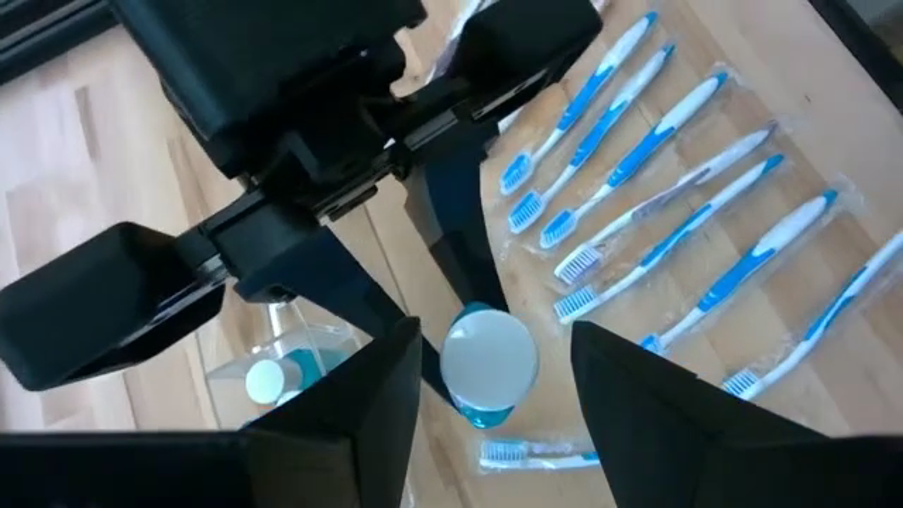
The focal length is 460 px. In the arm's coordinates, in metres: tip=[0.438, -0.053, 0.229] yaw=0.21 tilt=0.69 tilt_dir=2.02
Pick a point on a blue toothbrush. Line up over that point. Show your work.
Blue toothbrush: at (531, 205)
Going straight down, the gripper lands at: (497, 338)
Error right in the image ≈ 0.007 m
Error up in the image ≈ 0.122 m
Image right, in the arm's axes = (cos(yaw), sin(yaw)) = (cos(0.21), sin(0.21)) = (0.978, 0.208)
Image up, in the arm's axes = (-sin(yaw), cos(yaw)) = (-0.208, 0.978)
Move = error right × image right + error up × image up = 0.007 × (0.978, 0.208) + 0.122 × (-0.208, 0.978) = (-0.019, 0.121) m
Target = tip + move = (0.438, -0.053) + (-0.019, 0.121) = (0.419, 0.068) m
Distance to move = √((-0.019)² + 0.121²) = 0.122 m
Lined up before moving (within 0.02 m)? 0.122 ≥ 0.02, so no
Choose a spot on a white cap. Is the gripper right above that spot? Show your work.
White cap: at (274, 374)
Going straight down, the gripper lands at: (497, 338)
Error right in the image ≈ -0.128 m
Error up in the image ≈ 0.001 m
Image right, in the arm's axes = (cos(yaw), sin(yaw)) = (cos(0.21), sin(0.21)) = (0.978, 0.208)
Image up, in the arm's axes = (-sin(yaw), cos(yaw)) = (-0.208, 0.978)
Move = error right × image right + error up × image up = -0.128 × (0.978, 0.208) + 0.001 × (-0.208, 0.978) = (-0.125, -0.026) m
Target = tip + move = (0.438, -0.053) + (-0.125, -0.026) = (0.313, -0.079) m
Distance to move = √((-0.125)² + (-0.026)²) = 0.128 m
Lined up (within 0.02 m)? 0.128 ≥ 0.02, so no
